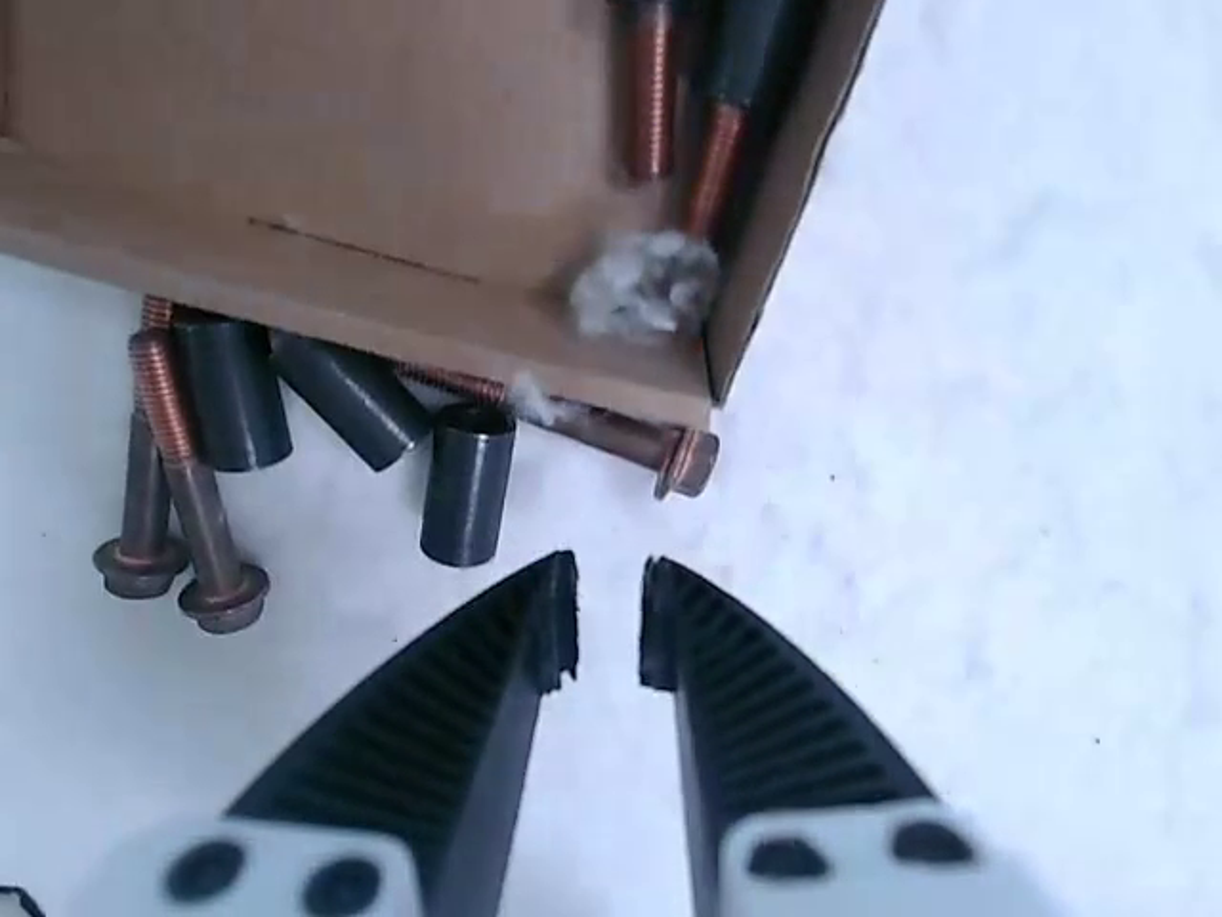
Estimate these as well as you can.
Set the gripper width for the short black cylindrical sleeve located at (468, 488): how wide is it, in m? Around 0.016 meters, I'd say.
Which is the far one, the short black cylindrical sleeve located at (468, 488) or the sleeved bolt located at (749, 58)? The short black cylindrical sleeve lies farther out.
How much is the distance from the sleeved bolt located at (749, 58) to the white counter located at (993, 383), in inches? 3.5 inches or so.
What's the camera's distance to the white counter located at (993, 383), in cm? 18.9 centimeters.
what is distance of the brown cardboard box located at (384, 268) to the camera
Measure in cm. That's 17.1 centimeters.
